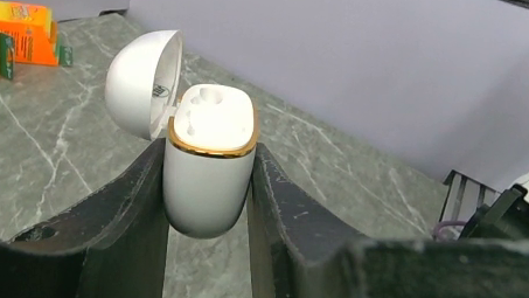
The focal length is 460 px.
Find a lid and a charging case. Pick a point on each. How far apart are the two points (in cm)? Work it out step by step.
Lid: pixel (145, 70), depth ≈ 12.7 cm
Charging case: pixel (210, 124), depth ≈ 11.4 cm
Difference in the image plane ≈ 2.3 cm
Depth difference = 12.7 - 11.4 = 1.3 cm
Total distance = √(difference in the image plane² + depth difference²) = √(2.3² + 1.3²) = 2.6 cm
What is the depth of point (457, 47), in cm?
67.5
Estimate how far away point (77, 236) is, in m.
0.074
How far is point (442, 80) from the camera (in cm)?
70.0
